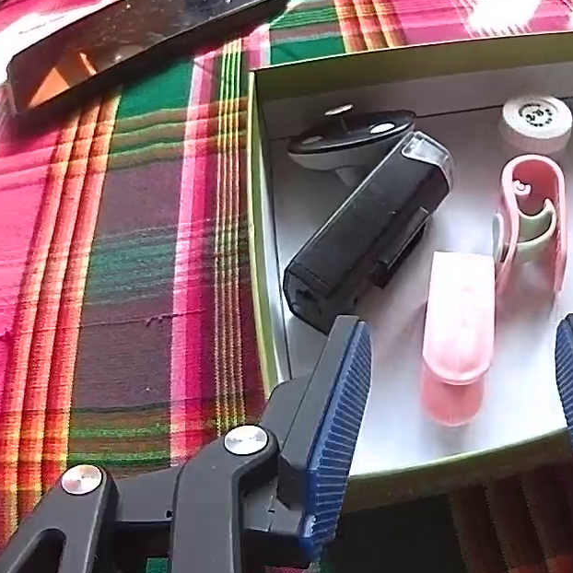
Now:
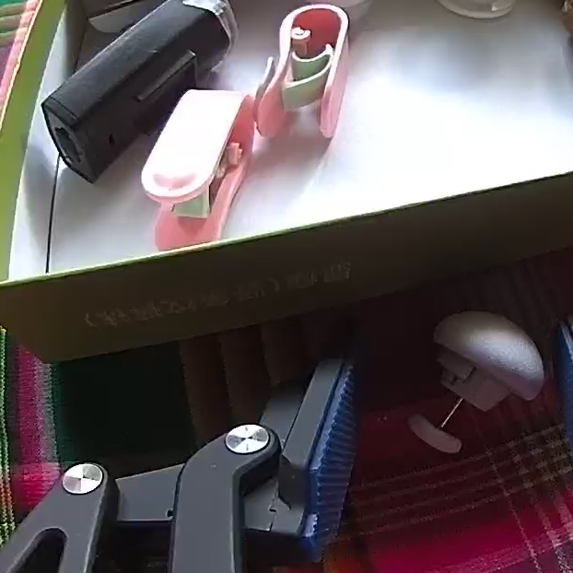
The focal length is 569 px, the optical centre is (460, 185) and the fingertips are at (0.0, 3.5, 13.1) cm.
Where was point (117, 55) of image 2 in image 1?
[357, 218]
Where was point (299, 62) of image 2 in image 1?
[525, 219]
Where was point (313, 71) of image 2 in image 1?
[541, 230]
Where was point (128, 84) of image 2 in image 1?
[372, 248]
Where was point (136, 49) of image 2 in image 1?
[377, 212]
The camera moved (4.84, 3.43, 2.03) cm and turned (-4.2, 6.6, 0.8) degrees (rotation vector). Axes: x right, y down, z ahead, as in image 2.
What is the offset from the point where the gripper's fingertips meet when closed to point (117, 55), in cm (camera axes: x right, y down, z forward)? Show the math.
In image 1: (357, 218)
Lens distortion: too large to triangulate
Depth ~ 13.4 cm
Right of the camera ~ -9.5 cm
Down from the camera ~ -3.6 cm
Offset = (right, down, depth) - fingertips = (-9.5, -3.6, 13.4) - (0.0, 3.5, 13.1) = (-9.5, -7.1, 0.3) cm
Between the fingers? no
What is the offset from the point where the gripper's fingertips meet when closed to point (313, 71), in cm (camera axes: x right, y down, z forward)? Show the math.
In image 1: (541, 230)
Lens distortion: small
Without the rotation = (541, 230) rotated by (4.2, -6.6, -0.8) degrees = (475, 187)
Shift in x = 475 - 313 = 162 px
Pixels from centre = 475 - 460 = 15 px
Depth = (focal length * move right - pixels from centre * move ahead) / shift = (569 * 4.84 - 15 * 2.03) / 162 = (2753.96 - 30.45) / 162 = 2723.51 / 162 = 16.8 cm
Right of the camera ~ -4.5 cm
Down from the camera ~ -3.5 cm
Offset = (right, down, depth) - fingertips = (-4.5, -3.5, 16.8) - (0.0, 3.5, 13.1) = (-4.5, -7.0, 3.7) cm
Between the fingers? no
